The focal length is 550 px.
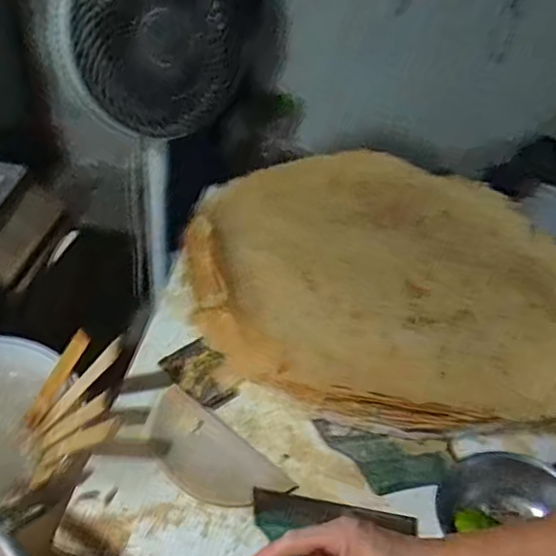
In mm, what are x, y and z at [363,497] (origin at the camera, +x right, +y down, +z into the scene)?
(105, 271, 669)

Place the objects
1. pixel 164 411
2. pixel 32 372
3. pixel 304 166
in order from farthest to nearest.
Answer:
pixel 304 166 → pixel 32 372 → pixel 164 411

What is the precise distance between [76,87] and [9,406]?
50.2 cm

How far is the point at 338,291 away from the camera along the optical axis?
889 mm

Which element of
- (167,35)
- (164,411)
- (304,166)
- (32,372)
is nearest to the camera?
(164,411)

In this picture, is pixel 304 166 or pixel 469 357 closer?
pixel 469 357

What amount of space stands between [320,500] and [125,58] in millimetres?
706

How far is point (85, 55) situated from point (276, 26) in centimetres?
126.9

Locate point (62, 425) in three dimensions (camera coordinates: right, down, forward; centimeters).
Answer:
(-28.7, 19.6, 69.6)

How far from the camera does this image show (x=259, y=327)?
799 mm

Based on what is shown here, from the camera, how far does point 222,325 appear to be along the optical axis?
2.619ft

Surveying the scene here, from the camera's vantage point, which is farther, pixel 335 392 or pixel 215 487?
pixel 335 392

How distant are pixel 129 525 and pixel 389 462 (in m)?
0.336

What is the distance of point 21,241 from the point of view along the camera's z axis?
1198 mm

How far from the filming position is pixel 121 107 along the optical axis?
88.1 centimetres

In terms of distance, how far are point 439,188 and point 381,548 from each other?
0.830m

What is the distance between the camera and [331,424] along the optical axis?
29.23 inches

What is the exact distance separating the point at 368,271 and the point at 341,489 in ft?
1.277

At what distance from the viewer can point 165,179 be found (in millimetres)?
1093

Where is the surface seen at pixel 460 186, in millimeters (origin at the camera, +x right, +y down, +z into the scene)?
(348, -172, 1129)

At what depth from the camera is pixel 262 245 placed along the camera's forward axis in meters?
0.954

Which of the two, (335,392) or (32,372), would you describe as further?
(32,372)

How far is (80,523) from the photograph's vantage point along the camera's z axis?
0.578m
